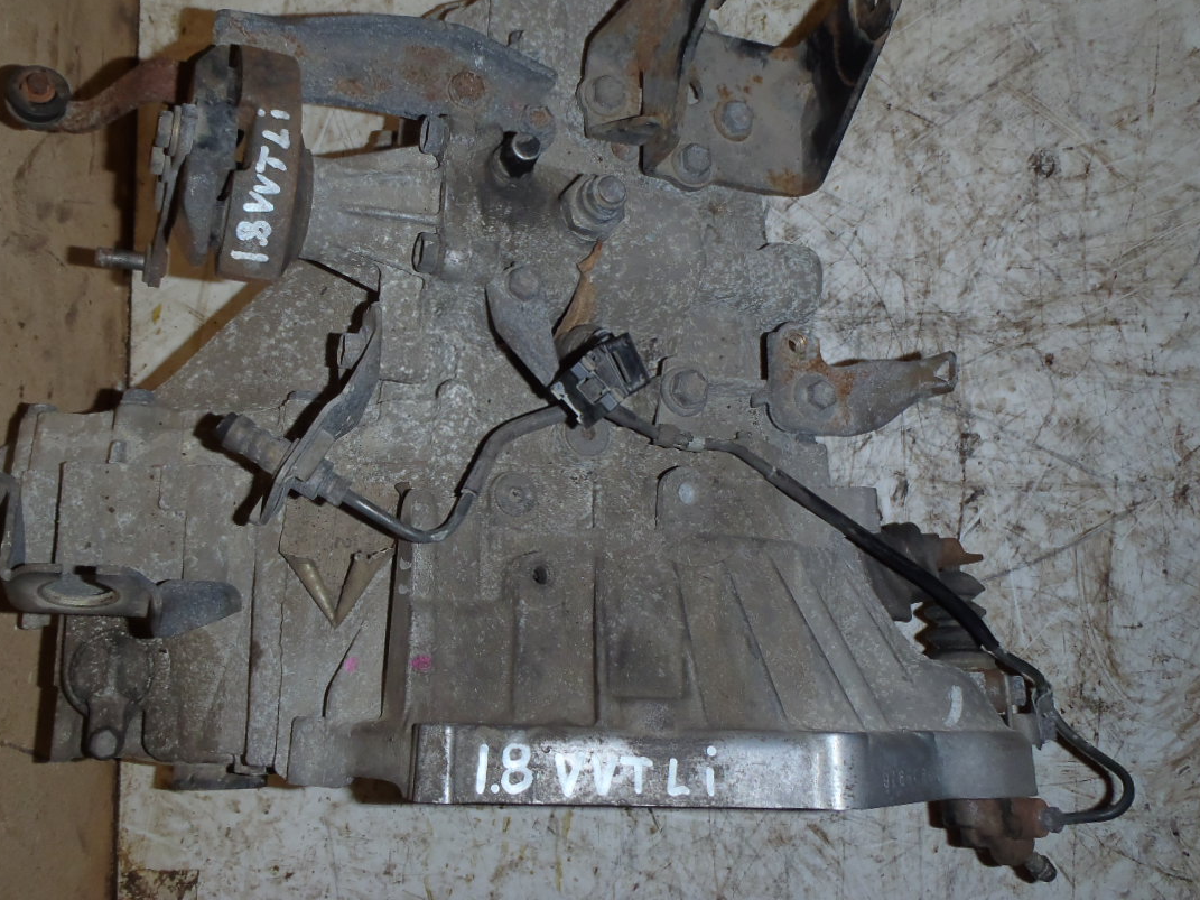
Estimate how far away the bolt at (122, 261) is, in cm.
57.0
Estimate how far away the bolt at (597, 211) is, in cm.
51.0
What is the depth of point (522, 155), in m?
0.502
